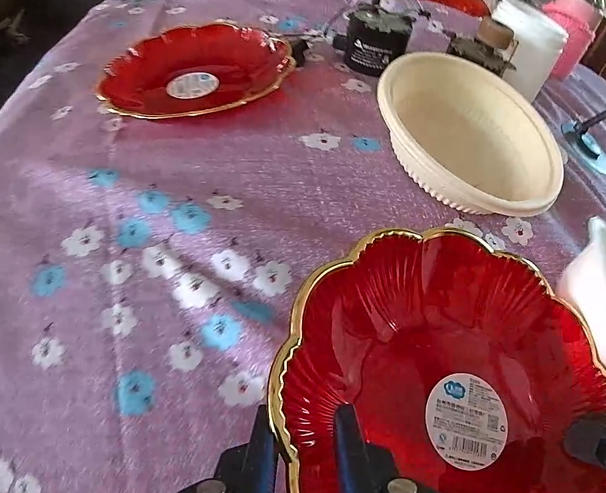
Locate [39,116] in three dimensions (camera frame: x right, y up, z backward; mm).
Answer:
(-236, 132, -267)

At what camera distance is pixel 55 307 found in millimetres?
180

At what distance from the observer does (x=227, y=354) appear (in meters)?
0.177

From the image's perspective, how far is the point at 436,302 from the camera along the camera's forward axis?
0.522 ft

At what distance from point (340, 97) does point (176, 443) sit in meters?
0.279

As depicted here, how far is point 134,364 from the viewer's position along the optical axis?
0.169 metres

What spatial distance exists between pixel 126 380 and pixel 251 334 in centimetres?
6.9

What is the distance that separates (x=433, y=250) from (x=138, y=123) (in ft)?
0.768

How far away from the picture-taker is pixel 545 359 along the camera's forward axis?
0.145 meters

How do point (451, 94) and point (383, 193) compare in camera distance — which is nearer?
point (383, 193)

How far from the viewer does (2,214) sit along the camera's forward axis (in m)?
0.205

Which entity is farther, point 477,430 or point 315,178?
point 315,178

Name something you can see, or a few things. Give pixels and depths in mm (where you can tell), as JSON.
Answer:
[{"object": "counter", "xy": [161, 199], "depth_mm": 222}, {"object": "pink jar", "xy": [574, 24]}, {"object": "black canister", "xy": [378, 43], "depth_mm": 304}, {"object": "red plate", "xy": [443, 389], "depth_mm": 145}, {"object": "cream ribbed bowl", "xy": [473, 131], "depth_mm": 283}]

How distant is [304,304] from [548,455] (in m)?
0.132

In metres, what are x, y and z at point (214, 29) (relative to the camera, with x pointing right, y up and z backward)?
(-0.084, 0.217, -0.318)

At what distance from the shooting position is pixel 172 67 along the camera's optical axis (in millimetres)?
308

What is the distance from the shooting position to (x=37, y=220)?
207 mm

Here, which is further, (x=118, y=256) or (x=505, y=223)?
(x=505, y=223)
